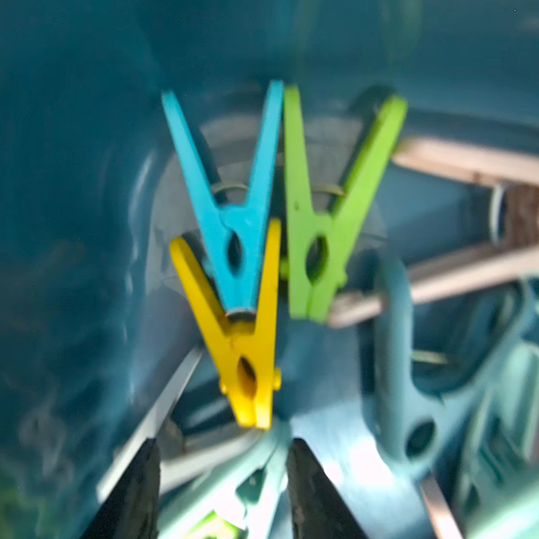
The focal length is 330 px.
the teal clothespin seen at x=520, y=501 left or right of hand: Right
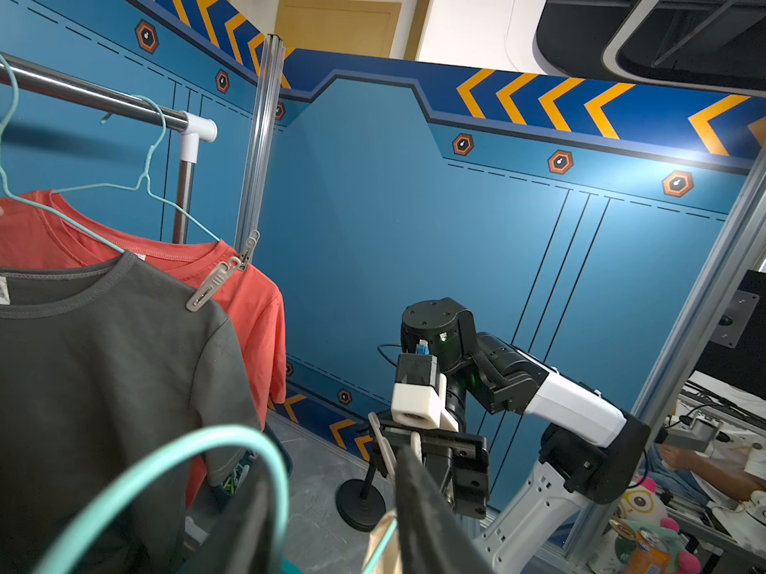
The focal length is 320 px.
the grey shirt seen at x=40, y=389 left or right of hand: Left
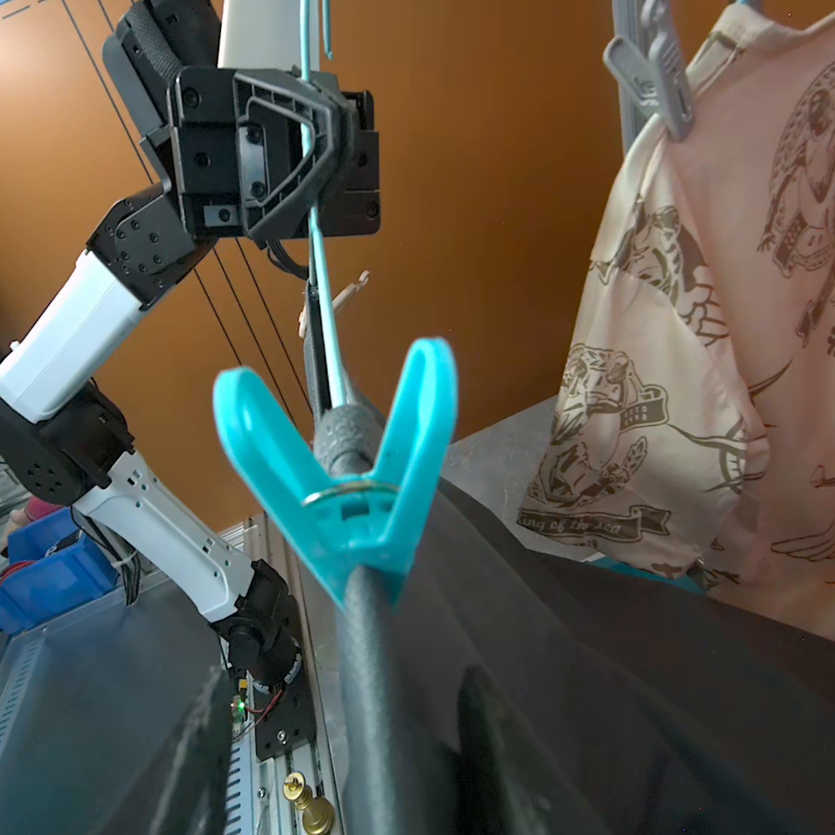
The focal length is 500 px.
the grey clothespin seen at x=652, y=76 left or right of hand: Right
